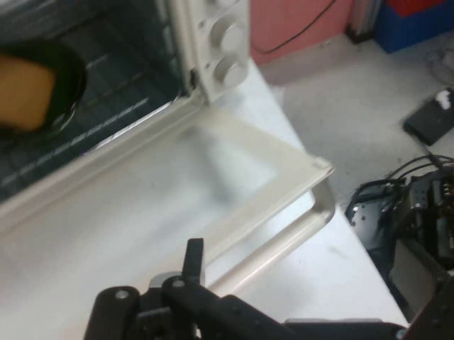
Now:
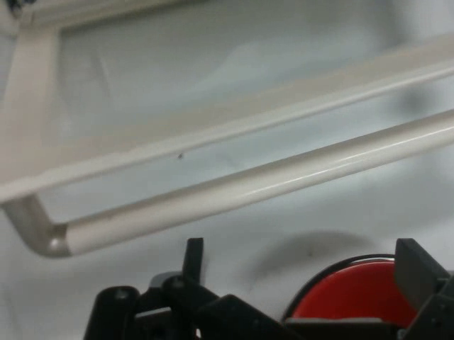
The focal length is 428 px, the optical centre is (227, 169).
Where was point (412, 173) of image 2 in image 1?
[256, 293]
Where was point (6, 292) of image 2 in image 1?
out of view
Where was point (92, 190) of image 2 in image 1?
out of view
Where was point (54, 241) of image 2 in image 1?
out of view
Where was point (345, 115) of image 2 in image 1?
hidden
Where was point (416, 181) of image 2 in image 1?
[260, 298]
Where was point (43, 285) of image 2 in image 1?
out of view
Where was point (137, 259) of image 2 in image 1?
out of view
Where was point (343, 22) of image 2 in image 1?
[176, 187]
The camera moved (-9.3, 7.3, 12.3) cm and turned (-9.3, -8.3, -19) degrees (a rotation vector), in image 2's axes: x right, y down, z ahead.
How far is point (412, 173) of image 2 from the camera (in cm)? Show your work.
Match in image 1: (256, 293)
Lens distortion: small
Corrected for the turn = (256, 293) rotated by (9.3, 8.3, 19) degrees = (286, 235)
Disparity in x = 286 - 412 = -126 px
Pixels from centre = 286 - 227 = 59 px
Depth = (focal length * move right - pixels from centre * move ahead) / disparity = (428 * (-9.3) - 59 * 12.3) / (-126) = (-3980.4 - 725.7) / (-126) = -4706.1 / (-126) = 37.4 cm
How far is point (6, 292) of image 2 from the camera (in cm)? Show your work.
Match in image 1: out of view, so can't triangulate
Depth by eye ≈ 34.6 cm
